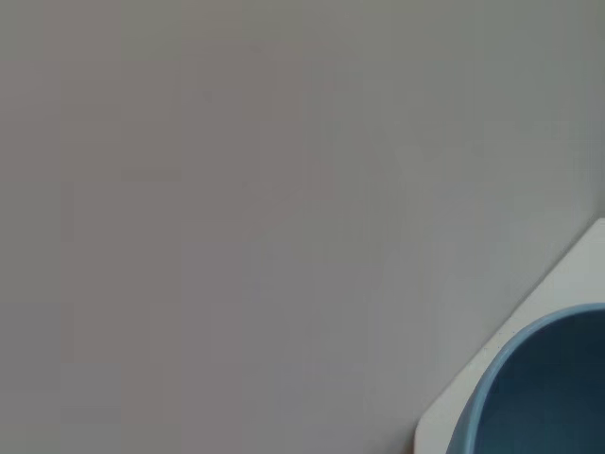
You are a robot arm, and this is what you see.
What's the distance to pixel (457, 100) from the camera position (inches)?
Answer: 16
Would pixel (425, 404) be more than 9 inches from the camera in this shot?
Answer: yes
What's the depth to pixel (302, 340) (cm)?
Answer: 35
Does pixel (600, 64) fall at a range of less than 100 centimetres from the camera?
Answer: yes
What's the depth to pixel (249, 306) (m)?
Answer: 0.32
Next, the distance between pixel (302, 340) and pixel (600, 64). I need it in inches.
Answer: 17
